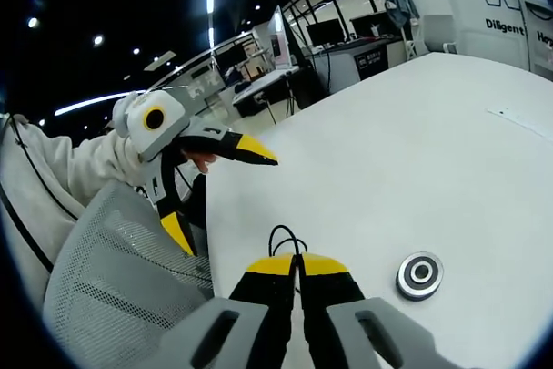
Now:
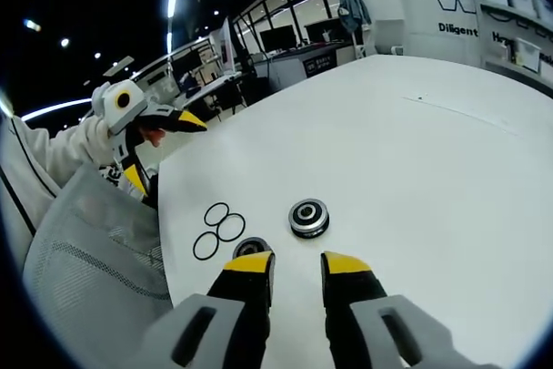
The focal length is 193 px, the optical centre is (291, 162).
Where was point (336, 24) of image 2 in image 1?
[384, 18]
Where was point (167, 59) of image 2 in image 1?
[211, 54]
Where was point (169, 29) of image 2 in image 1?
[210, 24]
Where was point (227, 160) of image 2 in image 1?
[294, 177]
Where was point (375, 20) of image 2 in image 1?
[423, 14]
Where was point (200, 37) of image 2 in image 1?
[243, 32]
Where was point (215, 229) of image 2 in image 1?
hidden
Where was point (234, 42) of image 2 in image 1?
[287, 34]
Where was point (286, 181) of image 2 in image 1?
[379, 219]
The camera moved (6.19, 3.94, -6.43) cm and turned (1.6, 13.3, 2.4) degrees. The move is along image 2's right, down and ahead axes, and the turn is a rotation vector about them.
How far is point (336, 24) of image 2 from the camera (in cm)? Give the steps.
In image 1: (384, 18)
Lens distortion: too large to triangulate
Estimated depth ≈ 225.4 cm
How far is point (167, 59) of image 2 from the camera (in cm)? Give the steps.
In image 1: (211, 54)
Lens distortion: too large to triangulate
Estimated depth ≈ 413.5 cm
